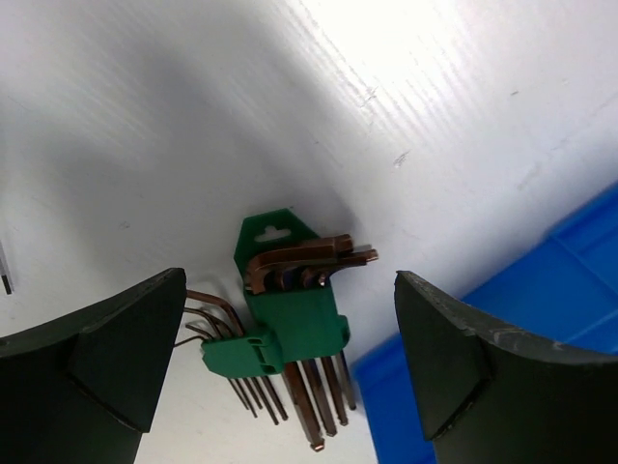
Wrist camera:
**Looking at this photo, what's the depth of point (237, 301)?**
0.198 metres.

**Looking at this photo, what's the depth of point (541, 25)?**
0.142 metres.

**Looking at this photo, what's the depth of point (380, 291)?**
0.204 metres.

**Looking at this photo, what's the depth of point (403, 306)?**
0.139 metres.

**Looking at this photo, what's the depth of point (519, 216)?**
0.187 metres.

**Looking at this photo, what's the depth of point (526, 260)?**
0.197 metres.

